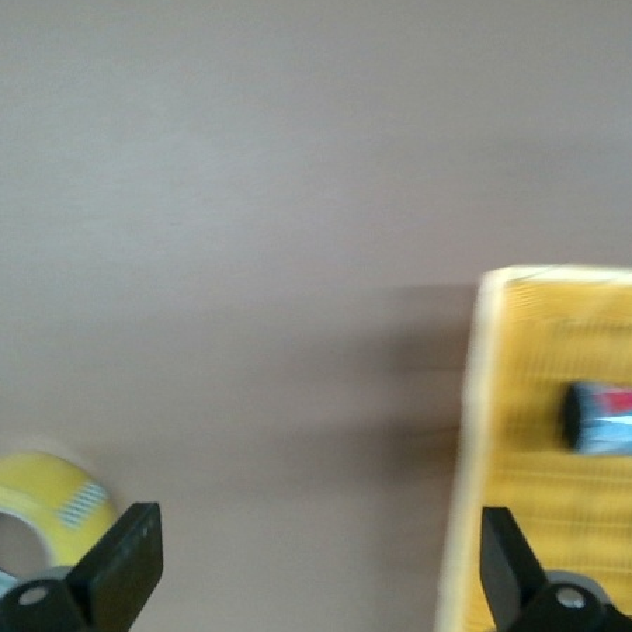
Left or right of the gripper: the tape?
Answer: It's left for the tape.
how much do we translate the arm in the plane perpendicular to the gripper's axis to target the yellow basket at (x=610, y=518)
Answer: The offset is 190 mm to the right and 108 mm down.
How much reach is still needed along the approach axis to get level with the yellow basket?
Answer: Approximately 211 mm.
